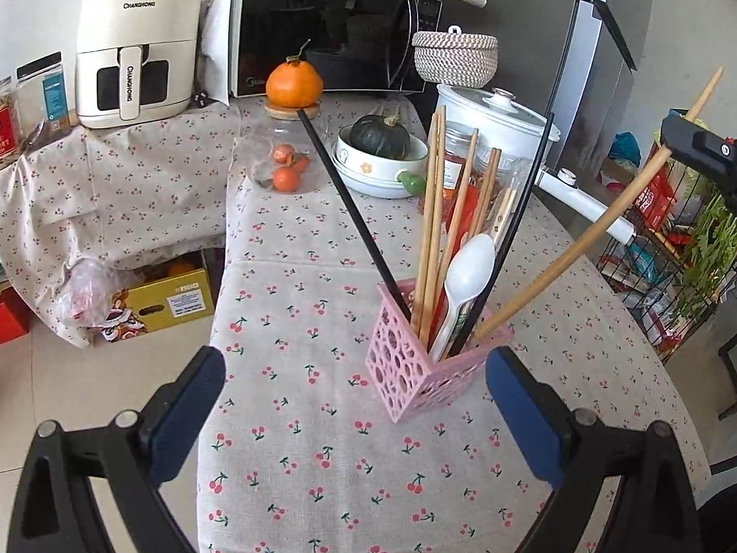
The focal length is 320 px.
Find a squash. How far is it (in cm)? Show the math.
Position in the image: (375, 134)
Endpoints: (350, 130), (410, 140)
Size in pixels = sqrt((410 - 350)^2 + (140 - 130)^2) = 61 px
Real size ≈ 9.6 cm
Distance = focal length * real size / size in pixels = 320 * 9.6 / 61 = 50.4 cm
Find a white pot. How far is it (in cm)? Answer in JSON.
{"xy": [509, 126], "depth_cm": 40.9}
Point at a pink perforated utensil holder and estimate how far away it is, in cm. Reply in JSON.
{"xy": [410, 383], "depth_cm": 21.1}
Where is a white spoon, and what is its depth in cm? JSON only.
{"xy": [471, 267], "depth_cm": 21.6}
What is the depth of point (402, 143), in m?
0.480
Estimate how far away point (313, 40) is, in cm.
47.1
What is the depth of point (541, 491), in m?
0.193
